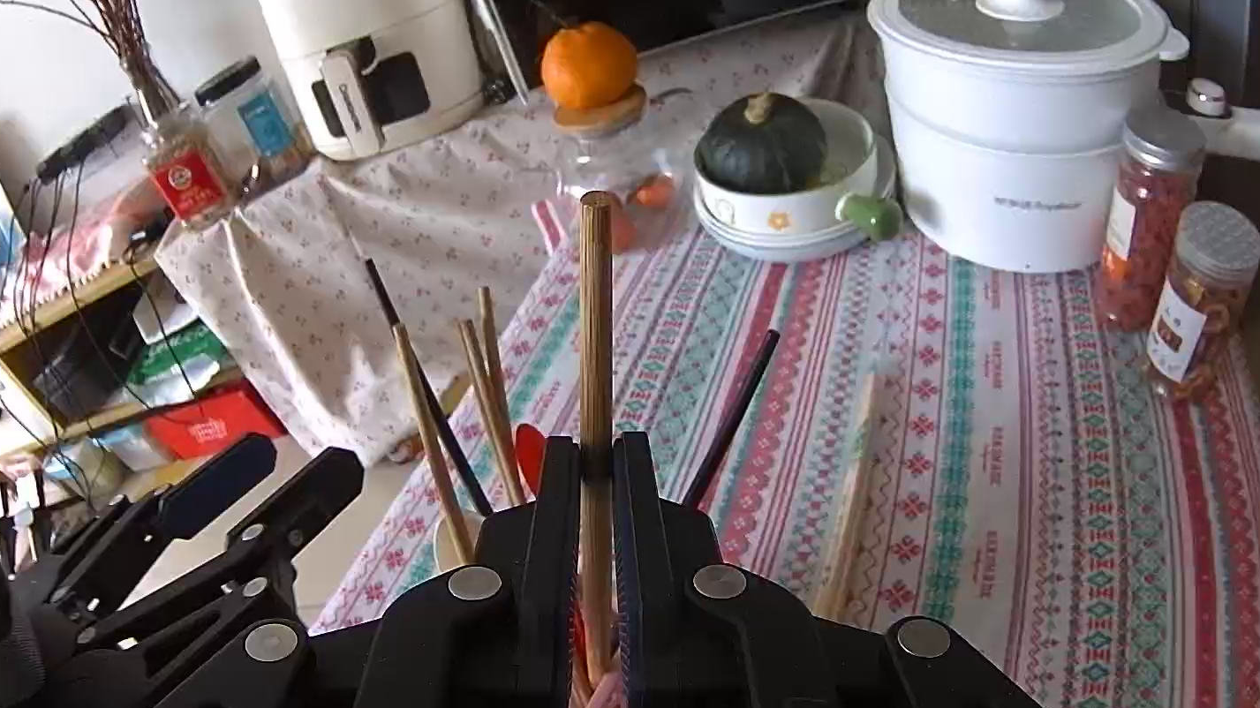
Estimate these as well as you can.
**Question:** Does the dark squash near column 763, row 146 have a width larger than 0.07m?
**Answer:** yes

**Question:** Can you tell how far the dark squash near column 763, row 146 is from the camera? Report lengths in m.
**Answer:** 0.486

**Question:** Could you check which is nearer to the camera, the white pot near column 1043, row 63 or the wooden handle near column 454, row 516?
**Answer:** wooden handle

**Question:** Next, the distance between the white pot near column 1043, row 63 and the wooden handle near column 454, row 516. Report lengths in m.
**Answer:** 0.398

